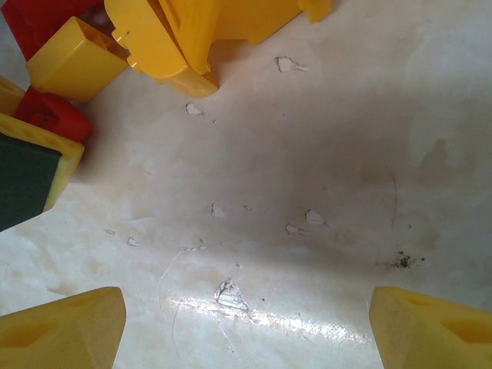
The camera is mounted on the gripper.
**Question:** Scrolling through this picture from its upper end, which of the yellow brick at (73, 58) or the red brick at (50, 115) do you come across first?
A: the yellow brick
B: the red brick
**Answer:** A

**Question:** Should a hand pushing the red brick at (50, 115) toward the gripper rest on its left side, camera's view?
A: no
B: yes
**Answer:** B

**Question:** If a grasp were aimed at the exact centre of this view, on which side of the gripper would the yellow brick at (73, 58) be, right or left?
A: right
B: left
**Answer:** B

**Question:** A caption banner slides in from one edge of the photo. From which edge, bottom or top, must it come to cover the red brick at (50, 115) before the yellow brick at (73, 58)?
A: top
B: bottom
**Answer:** B

